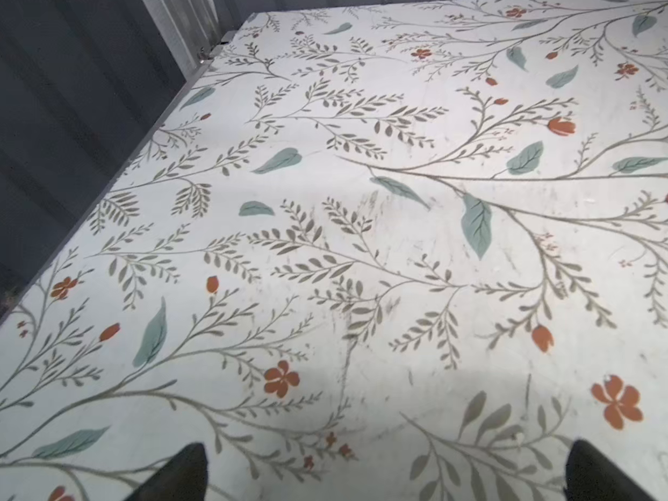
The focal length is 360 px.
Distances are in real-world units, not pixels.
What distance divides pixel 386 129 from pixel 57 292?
8.01 inches

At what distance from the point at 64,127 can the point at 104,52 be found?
0.08m

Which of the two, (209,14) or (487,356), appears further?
(209,14)

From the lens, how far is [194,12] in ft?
1.35

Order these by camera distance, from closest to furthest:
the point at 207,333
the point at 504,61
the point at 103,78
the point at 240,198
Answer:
the point at 207,333
the point at 240,198
the point at 504,61
the point at 103,78

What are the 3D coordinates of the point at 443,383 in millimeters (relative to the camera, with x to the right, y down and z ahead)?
(43, 48, 135)

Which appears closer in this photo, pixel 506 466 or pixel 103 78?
pixel 506 466

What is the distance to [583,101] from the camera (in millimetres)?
207

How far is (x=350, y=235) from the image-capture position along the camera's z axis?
19.0 cm

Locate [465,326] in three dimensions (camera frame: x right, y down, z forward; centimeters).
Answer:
(5.6, 3.0, 14.6)

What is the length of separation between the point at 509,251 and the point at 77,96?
350 millimetres

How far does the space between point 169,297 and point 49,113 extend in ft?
0.69

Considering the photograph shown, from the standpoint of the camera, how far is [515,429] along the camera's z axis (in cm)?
11.9

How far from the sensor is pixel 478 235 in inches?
6.70

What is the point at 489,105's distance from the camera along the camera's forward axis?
0.738 feet

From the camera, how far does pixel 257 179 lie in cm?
23.2

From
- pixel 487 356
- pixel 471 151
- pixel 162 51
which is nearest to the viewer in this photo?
pixel 487 356

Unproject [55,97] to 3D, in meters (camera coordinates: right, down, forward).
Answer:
(-0.208, -0.109, 0.311)

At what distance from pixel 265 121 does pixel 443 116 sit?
125 mm

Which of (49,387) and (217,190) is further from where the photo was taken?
(217,190)

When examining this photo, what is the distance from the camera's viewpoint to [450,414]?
0.420 feet

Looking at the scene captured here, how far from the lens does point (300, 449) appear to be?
5.33 inches

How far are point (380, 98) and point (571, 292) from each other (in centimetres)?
17.7
